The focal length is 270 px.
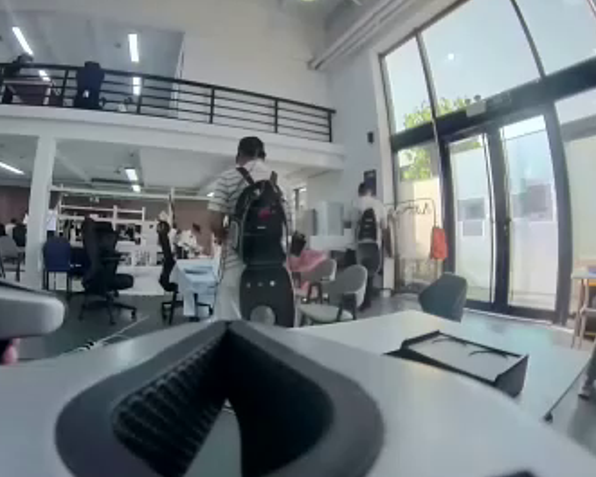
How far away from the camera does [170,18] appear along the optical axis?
3572 millimetres

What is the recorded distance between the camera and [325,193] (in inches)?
222.81

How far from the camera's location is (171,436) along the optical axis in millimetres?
79

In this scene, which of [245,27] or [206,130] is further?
[245,27]

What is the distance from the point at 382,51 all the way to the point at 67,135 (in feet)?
18.55

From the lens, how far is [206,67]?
4.03 meters

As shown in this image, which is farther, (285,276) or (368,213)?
(368,213)

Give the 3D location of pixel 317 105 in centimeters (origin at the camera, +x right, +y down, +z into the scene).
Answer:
(48.9, -266.7, 516.5)

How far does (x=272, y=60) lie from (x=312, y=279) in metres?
4.27

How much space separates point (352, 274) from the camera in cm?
243.2

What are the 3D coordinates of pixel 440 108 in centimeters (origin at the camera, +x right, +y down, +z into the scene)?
(227.8, -187.8, 382.5)

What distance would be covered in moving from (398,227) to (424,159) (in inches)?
45.54

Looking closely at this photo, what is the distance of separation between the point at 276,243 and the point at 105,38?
582.9cm

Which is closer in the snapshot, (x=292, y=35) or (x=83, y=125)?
(x=83, y=125)

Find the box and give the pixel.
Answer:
[467,360]

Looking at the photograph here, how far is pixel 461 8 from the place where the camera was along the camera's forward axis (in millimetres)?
3124

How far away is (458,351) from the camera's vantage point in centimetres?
59.4

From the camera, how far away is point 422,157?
419.1cm
